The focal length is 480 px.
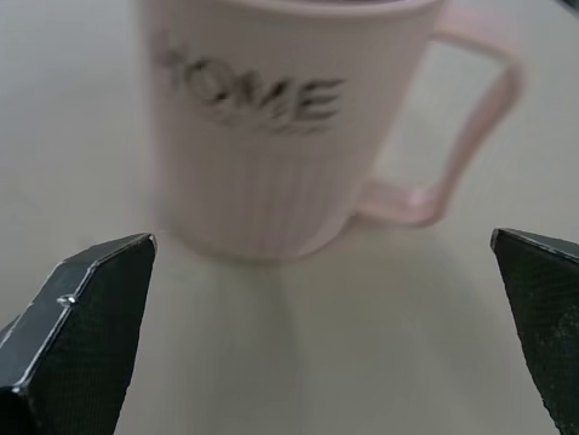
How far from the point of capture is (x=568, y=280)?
0.078 m

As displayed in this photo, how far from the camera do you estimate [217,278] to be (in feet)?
0.529

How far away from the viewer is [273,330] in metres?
0.154

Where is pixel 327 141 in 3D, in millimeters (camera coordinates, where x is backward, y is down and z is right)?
(-122, -20, 10)

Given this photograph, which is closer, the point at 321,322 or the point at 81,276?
the point at 81,276

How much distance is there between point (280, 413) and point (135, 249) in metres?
0.077

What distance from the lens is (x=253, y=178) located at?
130mm

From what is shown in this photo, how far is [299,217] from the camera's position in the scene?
0.491 feet

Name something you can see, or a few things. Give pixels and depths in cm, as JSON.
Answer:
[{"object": "mug", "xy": [280, 112], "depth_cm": 11.0}]

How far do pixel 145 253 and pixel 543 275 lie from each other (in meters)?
0.073

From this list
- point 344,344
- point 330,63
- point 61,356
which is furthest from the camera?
point 344,344

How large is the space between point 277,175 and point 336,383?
67 mm

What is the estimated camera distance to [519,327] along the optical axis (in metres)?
0.093

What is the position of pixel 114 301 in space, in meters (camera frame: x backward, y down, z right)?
(-0.077, 0.014, -0.028)

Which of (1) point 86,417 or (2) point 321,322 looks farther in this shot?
(2) point 321,322

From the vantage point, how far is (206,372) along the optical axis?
0.143 m

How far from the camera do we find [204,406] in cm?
13.7
